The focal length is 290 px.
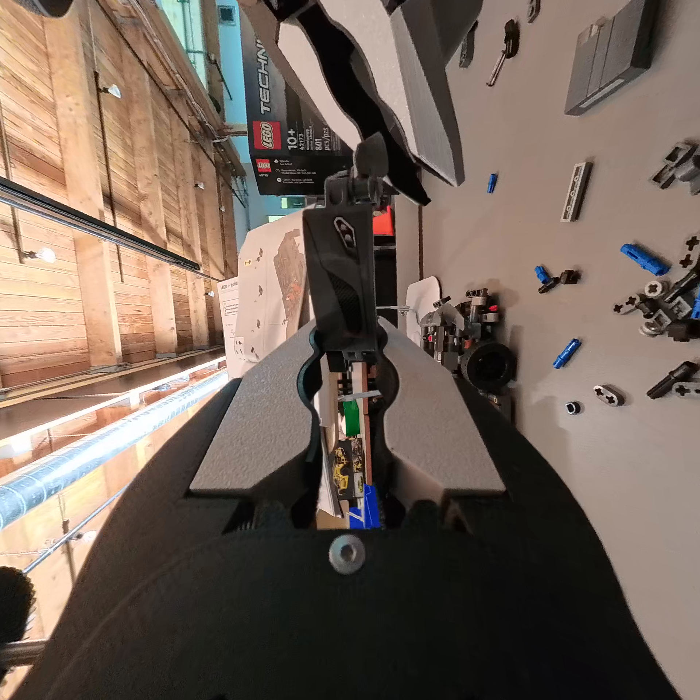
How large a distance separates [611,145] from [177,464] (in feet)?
0.814

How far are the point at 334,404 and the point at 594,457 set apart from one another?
0.321 metres

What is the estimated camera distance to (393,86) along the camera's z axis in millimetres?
113

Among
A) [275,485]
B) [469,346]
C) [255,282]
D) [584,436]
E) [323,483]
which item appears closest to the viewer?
[275,485]

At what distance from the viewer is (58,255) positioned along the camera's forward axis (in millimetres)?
2891

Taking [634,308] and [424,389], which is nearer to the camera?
[424,389]

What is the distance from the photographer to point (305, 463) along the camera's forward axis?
0.228 ft

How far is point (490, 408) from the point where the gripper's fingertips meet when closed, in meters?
0.085

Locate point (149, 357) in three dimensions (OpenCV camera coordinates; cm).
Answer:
(-291.2, 10.8, 426.2)

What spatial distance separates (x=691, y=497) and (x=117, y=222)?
5.054 meters

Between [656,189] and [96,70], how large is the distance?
564.4 centimetres

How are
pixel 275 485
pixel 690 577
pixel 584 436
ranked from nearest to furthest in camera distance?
1. pixel 275 485
2. pixel 690 577
3. pixel 584 436

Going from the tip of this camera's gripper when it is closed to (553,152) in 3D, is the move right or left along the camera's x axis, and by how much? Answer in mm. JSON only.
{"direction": "right", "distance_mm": 139}

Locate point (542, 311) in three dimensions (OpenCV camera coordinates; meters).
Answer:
(0.143, -0.028, 0.218)

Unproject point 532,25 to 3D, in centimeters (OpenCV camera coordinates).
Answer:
(13.3, -23.7, 21.4)

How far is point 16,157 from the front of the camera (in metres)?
2.530

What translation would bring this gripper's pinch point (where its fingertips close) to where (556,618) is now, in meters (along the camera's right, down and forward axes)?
(0.030, 0.054, -0.109)

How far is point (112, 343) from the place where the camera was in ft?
10.521

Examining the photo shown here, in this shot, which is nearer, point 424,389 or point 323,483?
point 424,389

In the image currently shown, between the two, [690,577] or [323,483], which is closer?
[690,577]

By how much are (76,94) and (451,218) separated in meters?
4.536

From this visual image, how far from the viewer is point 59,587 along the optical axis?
2.649 metres

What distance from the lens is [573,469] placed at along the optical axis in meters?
0.197

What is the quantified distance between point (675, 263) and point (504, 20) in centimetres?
26.0

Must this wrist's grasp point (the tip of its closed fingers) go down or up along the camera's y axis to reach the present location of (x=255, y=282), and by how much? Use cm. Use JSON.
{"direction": "up", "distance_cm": 10.5}

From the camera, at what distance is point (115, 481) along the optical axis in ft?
10.849

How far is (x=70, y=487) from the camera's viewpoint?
2.837 metres
